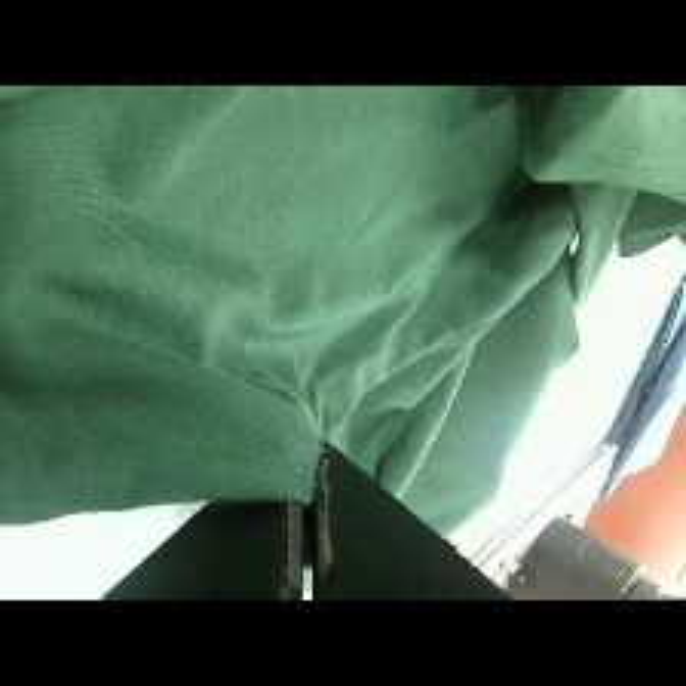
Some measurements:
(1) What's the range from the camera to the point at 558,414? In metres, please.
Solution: 0.500 metres or so.
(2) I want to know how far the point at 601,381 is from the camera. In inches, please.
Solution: Looks like 21.8 inches.
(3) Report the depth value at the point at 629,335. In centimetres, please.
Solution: 55.3 centimetres or so.
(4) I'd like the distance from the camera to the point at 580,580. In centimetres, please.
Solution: Depth: 57.2 centimetres.
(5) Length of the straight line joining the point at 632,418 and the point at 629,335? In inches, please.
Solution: ~6.5 inches
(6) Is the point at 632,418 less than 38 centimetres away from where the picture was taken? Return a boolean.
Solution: False
